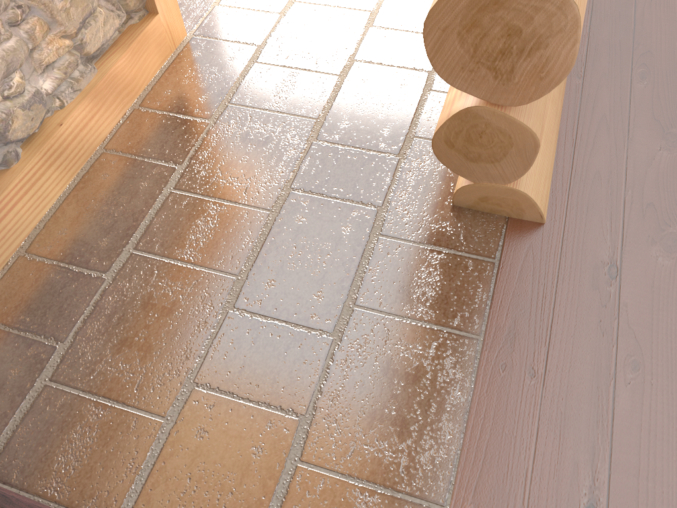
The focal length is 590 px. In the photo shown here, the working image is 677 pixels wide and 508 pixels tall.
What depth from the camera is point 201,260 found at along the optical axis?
2.03 m

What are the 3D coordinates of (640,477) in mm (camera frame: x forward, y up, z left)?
(1535, -584, -790)

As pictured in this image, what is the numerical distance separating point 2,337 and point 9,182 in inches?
20.8

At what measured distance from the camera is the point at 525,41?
154 cm

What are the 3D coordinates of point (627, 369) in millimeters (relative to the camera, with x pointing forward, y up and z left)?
(1714, -337, -846)

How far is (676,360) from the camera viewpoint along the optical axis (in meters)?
1.72

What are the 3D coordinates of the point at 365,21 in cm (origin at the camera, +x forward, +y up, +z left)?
(284, 113, -13)

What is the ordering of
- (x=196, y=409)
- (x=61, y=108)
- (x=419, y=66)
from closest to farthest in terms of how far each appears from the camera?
(x=196, y=409) → (x=61, y=108) → (x=419, y=66)

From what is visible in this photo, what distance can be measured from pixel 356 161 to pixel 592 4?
152 cm

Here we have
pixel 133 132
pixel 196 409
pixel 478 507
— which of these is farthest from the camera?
pixel 133 132

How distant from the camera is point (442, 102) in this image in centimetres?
246

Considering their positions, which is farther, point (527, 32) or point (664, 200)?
point (664, 200)

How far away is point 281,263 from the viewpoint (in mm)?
2006

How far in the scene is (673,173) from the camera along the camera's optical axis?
2156 millimetres

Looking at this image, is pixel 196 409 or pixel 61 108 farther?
pixel 61 108

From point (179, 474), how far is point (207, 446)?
10 centimetres

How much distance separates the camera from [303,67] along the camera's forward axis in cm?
265

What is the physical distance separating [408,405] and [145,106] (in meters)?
1.72

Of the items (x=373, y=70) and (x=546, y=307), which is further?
(x=373, y=70)

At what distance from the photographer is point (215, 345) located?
72.1 inches

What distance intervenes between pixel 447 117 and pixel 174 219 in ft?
3.41

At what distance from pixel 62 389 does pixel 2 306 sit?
1.37 feet

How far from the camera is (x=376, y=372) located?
1750mm
